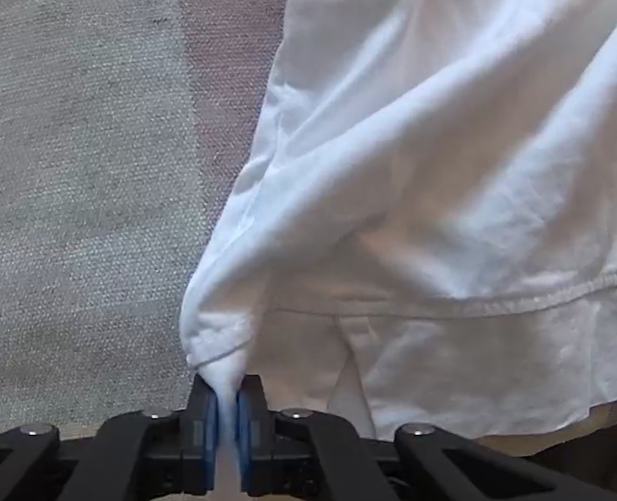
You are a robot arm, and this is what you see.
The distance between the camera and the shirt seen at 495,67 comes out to 0.166 metres.
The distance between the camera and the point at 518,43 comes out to 0.168 metres.
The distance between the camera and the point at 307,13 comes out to 0.160 metres.
